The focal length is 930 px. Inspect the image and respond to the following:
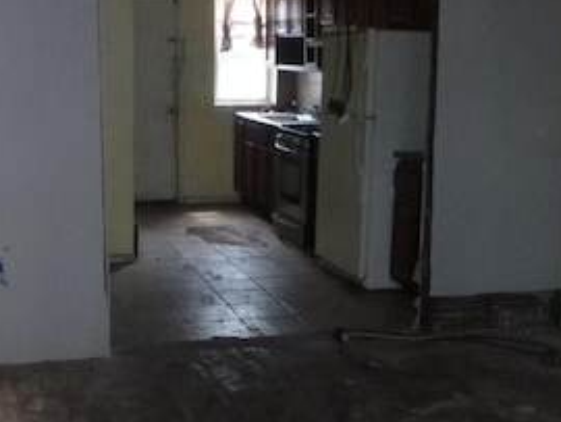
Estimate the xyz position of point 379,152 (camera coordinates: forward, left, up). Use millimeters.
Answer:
(5947, -609, 365)

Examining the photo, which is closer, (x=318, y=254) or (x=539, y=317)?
(x=539, y=317)

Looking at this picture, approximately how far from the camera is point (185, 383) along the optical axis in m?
4.33

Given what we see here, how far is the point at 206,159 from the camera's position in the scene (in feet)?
30.2

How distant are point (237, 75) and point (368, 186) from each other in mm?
3829

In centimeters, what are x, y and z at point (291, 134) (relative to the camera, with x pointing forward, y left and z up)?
(727, -8, 60)

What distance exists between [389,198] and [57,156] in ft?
7.79

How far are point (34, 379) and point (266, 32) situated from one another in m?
5.74

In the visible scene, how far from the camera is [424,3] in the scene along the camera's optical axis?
6239 mm

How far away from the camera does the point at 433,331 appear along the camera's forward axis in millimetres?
5237

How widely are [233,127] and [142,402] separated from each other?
5.44m

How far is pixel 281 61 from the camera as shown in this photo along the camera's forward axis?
8844 millimetres

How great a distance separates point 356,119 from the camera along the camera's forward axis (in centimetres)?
600

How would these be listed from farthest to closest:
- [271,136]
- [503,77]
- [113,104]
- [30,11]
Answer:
[271,136] > [113,104] > [503,77] > [30,11]

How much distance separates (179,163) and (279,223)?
1.93 metres

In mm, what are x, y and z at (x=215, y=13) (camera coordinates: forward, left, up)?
(9113, 649, 1930)

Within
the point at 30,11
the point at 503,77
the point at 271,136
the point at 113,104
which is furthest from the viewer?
the point at 271,136

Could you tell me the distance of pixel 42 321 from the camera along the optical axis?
4.54 metres

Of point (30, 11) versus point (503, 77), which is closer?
point (30, 11)

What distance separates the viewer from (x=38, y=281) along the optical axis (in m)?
4.49

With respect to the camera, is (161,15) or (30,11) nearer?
(30,11)

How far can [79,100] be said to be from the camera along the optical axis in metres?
4.43

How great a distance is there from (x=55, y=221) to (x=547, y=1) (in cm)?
287
